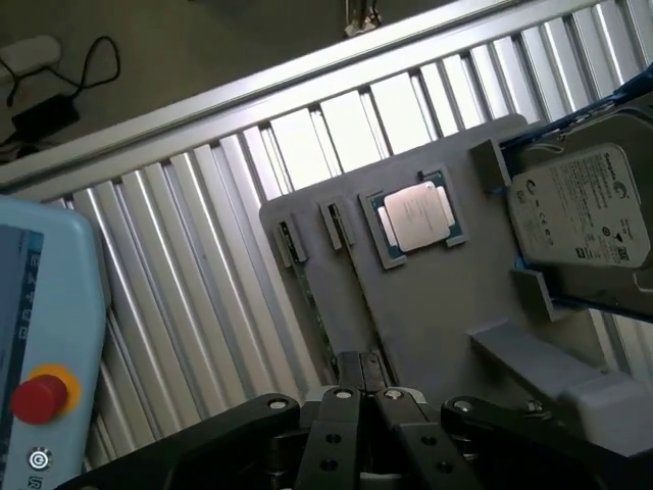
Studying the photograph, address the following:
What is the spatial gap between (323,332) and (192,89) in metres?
1.07

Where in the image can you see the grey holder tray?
(429, 306)

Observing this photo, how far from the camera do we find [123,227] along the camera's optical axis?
30.7cm

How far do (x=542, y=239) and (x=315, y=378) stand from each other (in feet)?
0.61

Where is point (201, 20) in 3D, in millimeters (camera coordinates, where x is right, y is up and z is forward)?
(-354, 654, 1136)

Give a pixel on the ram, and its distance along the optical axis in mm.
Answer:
(313,304), 298 mm

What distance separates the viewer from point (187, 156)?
30.4 cm

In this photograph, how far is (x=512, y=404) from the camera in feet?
0.98

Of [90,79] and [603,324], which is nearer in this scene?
[603,324]

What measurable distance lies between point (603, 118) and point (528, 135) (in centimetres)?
6.6

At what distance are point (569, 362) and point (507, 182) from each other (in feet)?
0.38

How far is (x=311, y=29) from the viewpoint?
3.684ft

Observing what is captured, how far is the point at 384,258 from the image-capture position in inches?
11.23

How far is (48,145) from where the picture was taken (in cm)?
116.5

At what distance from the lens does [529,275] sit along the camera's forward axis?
267 mm

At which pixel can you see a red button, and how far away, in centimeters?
(41, 396), 25.5 centimeters

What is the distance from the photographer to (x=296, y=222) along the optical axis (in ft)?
0.97

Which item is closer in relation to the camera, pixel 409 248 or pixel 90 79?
pixel 409 248

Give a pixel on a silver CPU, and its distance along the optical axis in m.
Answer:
(419, 215), 0.281 m

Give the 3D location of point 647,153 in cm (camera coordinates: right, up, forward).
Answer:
(12.9, 3.9, 16.0)

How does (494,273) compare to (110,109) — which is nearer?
(494,273)
